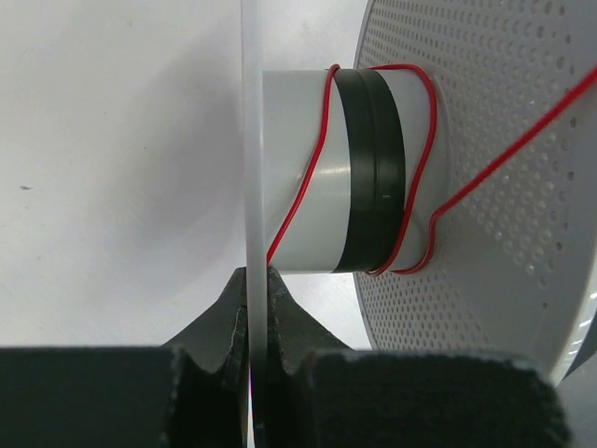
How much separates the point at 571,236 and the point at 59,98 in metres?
0.300

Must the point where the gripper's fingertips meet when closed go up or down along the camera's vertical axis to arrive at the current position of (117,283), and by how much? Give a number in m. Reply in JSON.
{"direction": "down", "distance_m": 0.023}

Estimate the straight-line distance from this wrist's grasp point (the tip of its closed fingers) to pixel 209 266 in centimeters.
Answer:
16.4

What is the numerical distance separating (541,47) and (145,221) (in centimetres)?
25.6

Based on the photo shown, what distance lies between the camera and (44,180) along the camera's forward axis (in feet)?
0.895

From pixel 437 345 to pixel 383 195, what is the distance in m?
0.059

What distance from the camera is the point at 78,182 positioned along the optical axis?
27.7cm

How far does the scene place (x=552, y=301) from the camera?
10.4 cm

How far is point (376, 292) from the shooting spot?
0.196 metres

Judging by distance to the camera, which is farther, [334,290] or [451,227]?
[334,290]

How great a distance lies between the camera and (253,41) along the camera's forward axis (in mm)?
82

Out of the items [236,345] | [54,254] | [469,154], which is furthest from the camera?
[54,254]

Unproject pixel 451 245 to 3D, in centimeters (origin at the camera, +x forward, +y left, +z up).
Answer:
(14.0, -5.1, -0.8)

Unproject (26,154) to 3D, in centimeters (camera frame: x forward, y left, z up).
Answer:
(26.8, 19.3, 4.9)

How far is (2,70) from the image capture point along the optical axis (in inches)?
10.18

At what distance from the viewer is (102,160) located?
278 mm

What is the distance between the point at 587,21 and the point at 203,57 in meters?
0.238

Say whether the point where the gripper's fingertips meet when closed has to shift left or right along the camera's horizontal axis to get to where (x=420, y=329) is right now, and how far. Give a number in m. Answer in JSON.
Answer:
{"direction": "right", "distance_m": 0.063}

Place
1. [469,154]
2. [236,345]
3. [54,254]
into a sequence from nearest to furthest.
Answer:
[236,345] < [469,154] < [54,254]

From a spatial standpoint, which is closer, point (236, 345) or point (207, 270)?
point (236, 345)

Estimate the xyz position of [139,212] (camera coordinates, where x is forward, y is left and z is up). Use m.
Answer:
(0.288, 0.118, 0.008)

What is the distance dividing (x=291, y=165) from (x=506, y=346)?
0.082 meters

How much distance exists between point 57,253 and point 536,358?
29.6cm

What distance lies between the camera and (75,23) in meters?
0.263

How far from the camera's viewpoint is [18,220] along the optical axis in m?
0.273

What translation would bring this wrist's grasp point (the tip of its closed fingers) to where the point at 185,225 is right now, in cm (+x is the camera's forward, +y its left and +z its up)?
(14.7, 7.0, 2.1)
